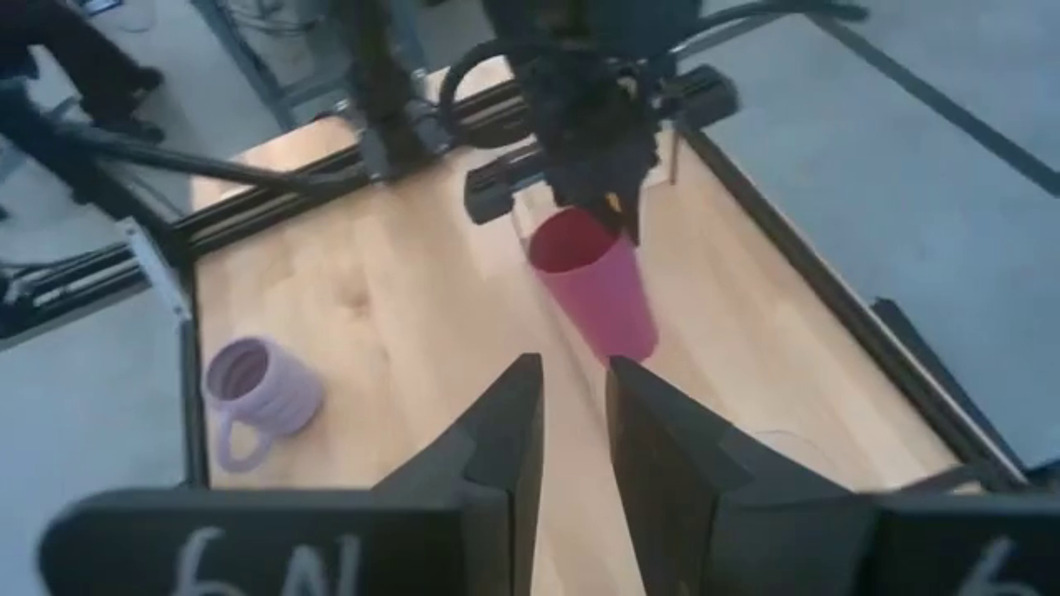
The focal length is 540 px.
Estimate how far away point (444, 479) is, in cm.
5.9
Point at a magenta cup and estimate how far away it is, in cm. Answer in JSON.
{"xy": [593, 272], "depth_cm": 37.2}
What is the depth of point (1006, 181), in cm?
151.0
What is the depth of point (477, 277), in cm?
69.6
